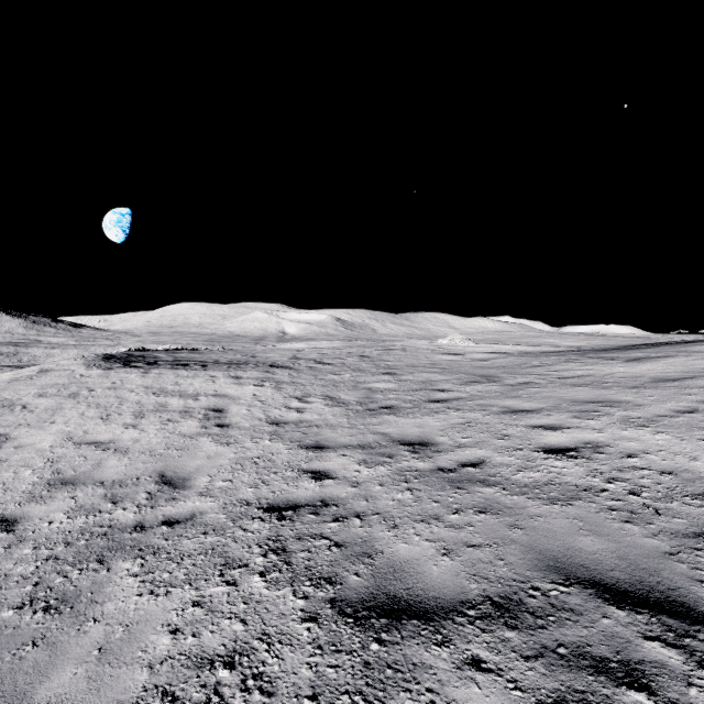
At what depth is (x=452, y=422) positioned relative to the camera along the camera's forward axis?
23.9 feet

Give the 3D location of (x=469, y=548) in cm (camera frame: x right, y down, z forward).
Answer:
(108, 180, 323)

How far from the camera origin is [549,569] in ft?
9.32

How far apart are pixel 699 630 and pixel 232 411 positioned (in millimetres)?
9019

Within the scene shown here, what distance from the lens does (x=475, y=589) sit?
2709mm

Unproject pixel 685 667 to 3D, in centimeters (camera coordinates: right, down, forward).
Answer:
(184, 174, 194)

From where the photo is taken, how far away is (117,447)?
7328 millimetres

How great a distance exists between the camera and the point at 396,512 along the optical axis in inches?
161

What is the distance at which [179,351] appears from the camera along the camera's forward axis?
31.1m

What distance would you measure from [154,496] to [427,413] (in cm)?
565

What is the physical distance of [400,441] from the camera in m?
6.64

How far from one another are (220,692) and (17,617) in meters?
2.19

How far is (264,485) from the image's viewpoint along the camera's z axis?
5.25 metres

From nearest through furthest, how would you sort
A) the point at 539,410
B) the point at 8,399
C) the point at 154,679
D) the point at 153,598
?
the point at 154,679 → the point at 153,598 → the point at 539,410 → the point at 8,399

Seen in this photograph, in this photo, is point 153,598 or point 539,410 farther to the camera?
point 539,410

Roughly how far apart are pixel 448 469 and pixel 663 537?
248 centimetres

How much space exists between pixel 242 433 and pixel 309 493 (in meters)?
3.39

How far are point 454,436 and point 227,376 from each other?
9.75 meters

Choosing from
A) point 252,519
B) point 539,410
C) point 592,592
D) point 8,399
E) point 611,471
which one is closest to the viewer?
point 592,592

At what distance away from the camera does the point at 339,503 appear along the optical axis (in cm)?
447

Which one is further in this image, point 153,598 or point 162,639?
point 153,598

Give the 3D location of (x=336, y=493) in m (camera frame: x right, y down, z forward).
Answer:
(-0.22, 1.92, 4.79)
